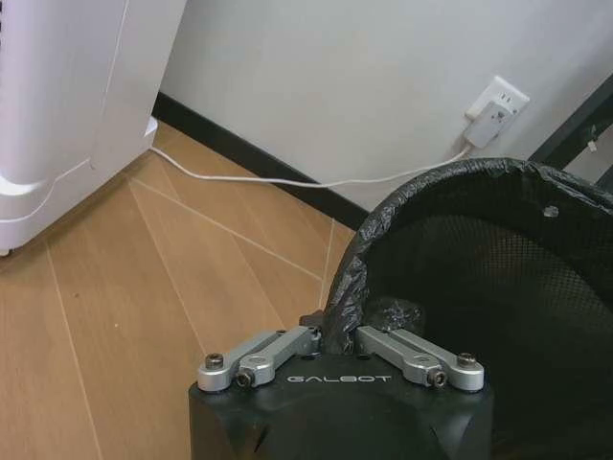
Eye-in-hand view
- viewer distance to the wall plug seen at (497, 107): 28.3 inches
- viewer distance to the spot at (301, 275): 27.7 inches
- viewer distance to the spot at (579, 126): 24.0 inches
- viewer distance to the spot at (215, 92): 31.7 inches
